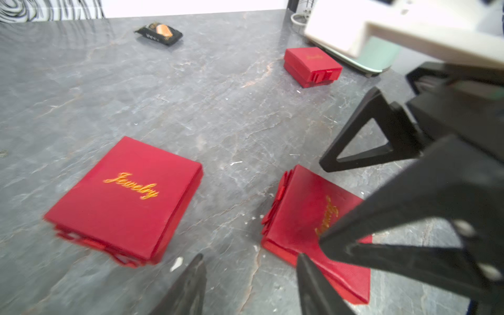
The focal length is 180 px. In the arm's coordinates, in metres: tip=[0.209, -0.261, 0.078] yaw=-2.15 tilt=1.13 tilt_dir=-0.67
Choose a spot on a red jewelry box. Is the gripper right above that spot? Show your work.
Red jewelry box: at (119, 213)
Going straight down, the gripper lands at: (233, 276)
Offset right in the image ≈ -0.094 m
Offset up in the image ≈ 0.034 m
Image right, in the arm's axes = (cos(yaw), sin(yaw)) = (cos(-2.15), sin(-2.15)) = (-0.547, -0.837)
Image up, in the arm's axes = (-sin(yaw), cos(yaw)) = (0.837, -0.547)
Move = offset right · image right + offset up · image up = -0.094 · (-0.547, -0.837) + 0.034 · (0.837, -0.547) = (0.080, 0.060) m
New position = tip + move = (0.209, -0.261) + (0.080, 0.060) = (0.289, -0.201) m
Distance to move = √(0.080² + 0.060²) = 0.100 m
Lined up (within 0.02 m)? 0.100 ≥ 0.02, so no
